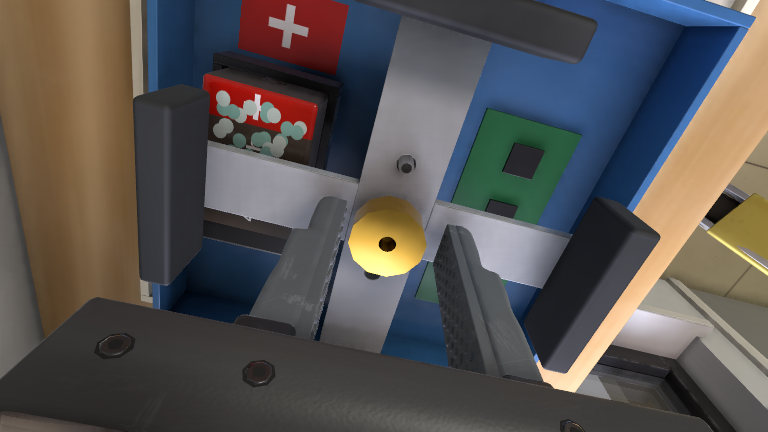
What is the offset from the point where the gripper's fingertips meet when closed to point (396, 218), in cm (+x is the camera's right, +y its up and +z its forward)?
(0.1, 0.6, -1.4)

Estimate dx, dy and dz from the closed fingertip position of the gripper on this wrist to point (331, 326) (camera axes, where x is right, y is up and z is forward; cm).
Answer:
(-2.9, -4.8, 3.4)

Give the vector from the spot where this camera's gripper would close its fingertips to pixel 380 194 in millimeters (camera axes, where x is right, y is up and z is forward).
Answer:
(-5, 16, 1)

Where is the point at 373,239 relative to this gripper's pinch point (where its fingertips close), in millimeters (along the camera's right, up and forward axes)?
(-7, -2, -10)

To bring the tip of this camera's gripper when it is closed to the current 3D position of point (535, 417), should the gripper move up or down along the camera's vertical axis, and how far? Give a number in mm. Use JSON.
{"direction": "down", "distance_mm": 26}

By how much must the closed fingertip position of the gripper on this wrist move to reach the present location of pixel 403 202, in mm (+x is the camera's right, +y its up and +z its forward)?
(4, 12, -7)

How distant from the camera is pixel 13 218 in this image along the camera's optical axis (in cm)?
26.6

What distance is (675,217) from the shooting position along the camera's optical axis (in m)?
0.25

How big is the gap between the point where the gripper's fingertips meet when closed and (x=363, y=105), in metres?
0.07

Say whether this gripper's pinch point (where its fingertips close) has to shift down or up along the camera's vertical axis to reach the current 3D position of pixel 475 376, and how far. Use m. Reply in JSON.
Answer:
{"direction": "down", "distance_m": 0.021}

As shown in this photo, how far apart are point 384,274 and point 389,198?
0.100 feet

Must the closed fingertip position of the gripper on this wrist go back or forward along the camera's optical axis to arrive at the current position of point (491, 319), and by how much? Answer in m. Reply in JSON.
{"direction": "back", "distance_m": 0.052}

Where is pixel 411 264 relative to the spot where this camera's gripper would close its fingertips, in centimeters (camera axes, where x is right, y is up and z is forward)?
(0.8, -1.2, -0.5)

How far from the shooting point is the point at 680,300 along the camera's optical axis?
3.703 feet

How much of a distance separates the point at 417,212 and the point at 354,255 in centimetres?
3.0

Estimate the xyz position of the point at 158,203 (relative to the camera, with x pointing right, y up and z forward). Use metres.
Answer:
(-0.076, 0.004, 0.126)

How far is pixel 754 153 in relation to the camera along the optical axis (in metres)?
1.03

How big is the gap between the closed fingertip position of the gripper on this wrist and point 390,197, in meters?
0.01

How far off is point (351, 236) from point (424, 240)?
0.03 m

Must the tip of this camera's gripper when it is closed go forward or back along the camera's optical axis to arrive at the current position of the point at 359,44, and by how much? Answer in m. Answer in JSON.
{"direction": "forward", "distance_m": 0.019}
